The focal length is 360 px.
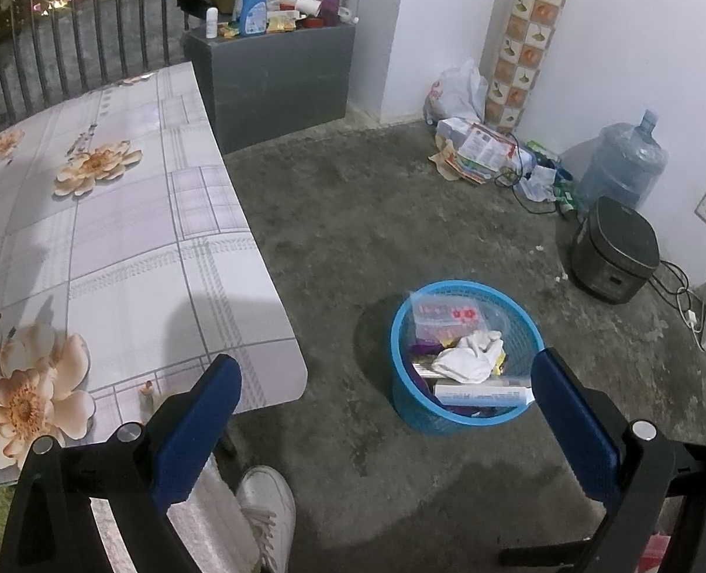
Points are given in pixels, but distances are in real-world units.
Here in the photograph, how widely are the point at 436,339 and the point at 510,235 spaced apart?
24.81 inches

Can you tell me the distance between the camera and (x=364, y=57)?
4.061 feet

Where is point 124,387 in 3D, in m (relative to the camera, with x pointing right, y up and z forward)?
(-0.134, -0.061, 0.173)

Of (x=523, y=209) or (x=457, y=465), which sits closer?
(x=457, y=465)

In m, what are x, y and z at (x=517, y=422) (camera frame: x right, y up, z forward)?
(0.339, -0.293, 0.664)

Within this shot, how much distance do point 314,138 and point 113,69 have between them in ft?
5.739

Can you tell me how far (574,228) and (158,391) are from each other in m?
1.279

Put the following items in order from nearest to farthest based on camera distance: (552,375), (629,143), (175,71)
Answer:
(552,375) < (175,71) < (629,143)

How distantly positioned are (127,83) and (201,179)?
33.8 centimetres

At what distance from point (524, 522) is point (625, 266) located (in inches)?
26.75

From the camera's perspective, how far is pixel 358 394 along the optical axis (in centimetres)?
69.6

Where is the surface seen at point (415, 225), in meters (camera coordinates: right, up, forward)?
(0.175, 0.173, 1.004)

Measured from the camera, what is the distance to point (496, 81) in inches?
48.57

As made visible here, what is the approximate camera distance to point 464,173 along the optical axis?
114.9 centimetres

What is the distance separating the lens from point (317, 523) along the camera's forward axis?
1.765ft

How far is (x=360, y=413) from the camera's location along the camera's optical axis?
67.4cm

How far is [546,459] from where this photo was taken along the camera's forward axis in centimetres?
61.1

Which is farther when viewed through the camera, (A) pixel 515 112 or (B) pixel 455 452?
(A) pixel 515 112

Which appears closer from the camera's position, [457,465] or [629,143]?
[457,465]

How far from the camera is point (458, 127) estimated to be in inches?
48.22

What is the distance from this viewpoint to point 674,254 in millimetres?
982

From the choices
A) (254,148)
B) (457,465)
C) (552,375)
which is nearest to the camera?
(552,375)

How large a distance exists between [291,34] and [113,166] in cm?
93.9
